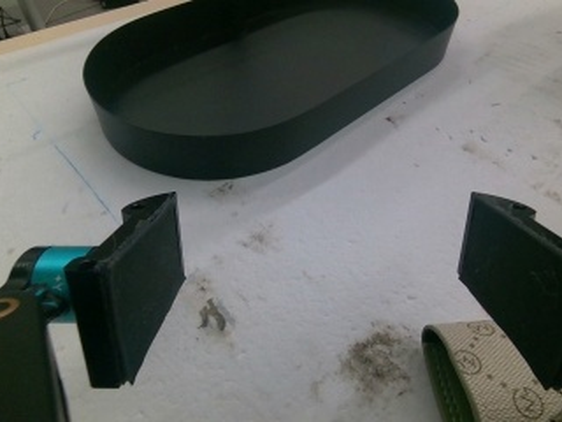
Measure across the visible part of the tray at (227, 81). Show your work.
Physical span ≈ 20.4 cm
Edge pixels: (86, 89), (401, 89)
Apparent span = 401 - 86 = 315 px
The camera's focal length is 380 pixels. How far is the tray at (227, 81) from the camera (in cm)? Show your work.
Distance from the camera = focal length × physical span / apparent span = 380 × 20.4 / 315 = 24.6 cm
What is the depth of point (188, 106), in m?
0.25
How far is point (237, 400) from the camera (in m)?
0.13
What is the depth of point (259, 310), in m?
0.16
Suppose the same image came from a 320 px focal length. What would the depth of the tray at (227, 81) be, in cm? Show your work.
Distance from the camera = focal length × physical span / apparent span = 320 × 20.4 / 315 = 20.7 cm
